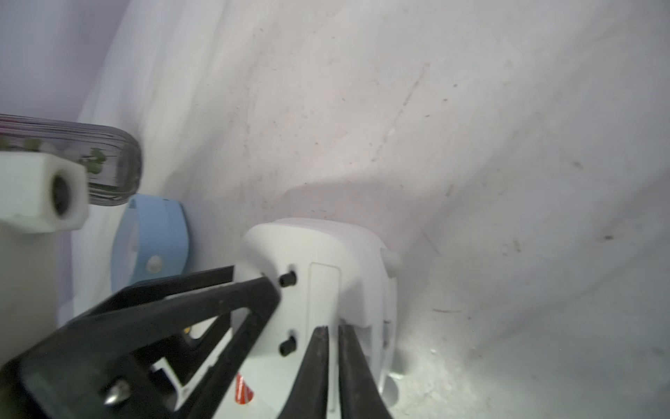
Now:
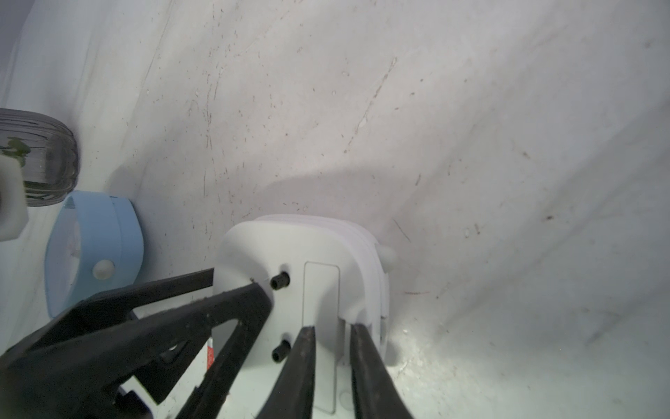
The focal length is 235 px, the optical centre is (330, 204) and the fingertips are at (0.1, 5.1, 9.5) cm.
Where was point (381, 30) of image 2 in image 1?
[412, 36]
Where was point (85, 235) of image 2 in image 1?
[143, 233]
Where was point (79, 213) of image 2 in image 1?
[139, 213]
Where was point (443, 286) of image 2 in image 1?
[476, 306]
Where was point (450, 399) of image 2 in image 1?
out of view
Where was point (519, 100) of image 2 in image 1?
[572, 102]
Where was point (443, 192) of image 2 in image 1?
[477, 204]
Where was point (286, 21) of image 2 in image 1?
[319, 35]
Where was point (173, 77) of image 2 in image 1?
[218, 92]
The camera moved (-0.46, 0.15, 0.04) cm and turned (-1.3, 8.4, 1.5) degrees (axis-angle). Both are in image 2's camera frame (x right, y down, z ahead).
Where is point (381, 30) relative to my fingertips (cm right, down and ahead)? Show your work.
Match in image 1: (412, 36)
Lens distortion: small
Corrected for the turn = (412, 36) rotated by (1.3, -8.4, -1.5) degrees = (372, 33)
Disparity in x = 372 - 381 = -9 px, too small to triangulate
Depth by eye ≈ 13.0 cm
Right of the camera ≈ 2.8 cm
Down from the camera ≈ -9.0 cm
Offset = (right, down, depth) - fingertips = (2.8, -9.0, 13.0) - (0.1, 5.1, 9.5) = (2.7, -14.1, 3.5) cm
Would the fingertips close on that exact spot? no
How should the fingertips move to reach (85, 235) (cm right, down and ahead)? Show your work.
Match in image 1: (143, 233)
Lens distortion: small
Corrected for the turn = (143, 233) rotated by (1.3, -8.4, -1.5) degrees = (80, 237)
Disparity in x = 80 - 85 = -5 px, too small to triangulate
Depth by eye ≈ 17.9 cm
Right of the camera ≈ -18.8 cm
Down from the camera ≈ 2.2 cm
Offset = (right, down, depth) - fingertips = (-18.8, 2.2, 17.9) - (0.1, 5.1, 9.5) = (-18.9, -2.9, 8.4) cm
Would the fingertips close on that exact spot? no
